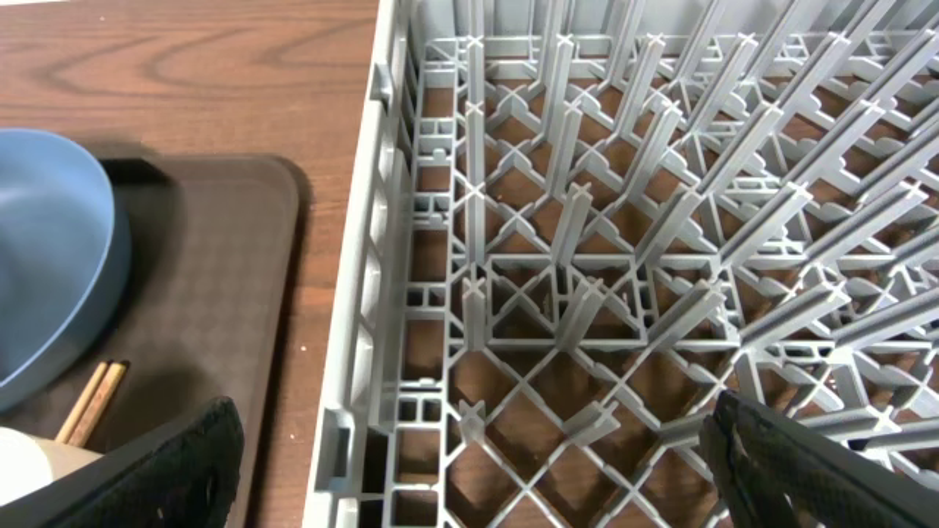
**Question:** Is rightward gripper motion going to take it toward the dark-blue bowl near <63, 220>?
**Answer:** No.

**Question:** Does the claw lie to the right of the tray near <210, 206> here?
**Answer:** Yes.

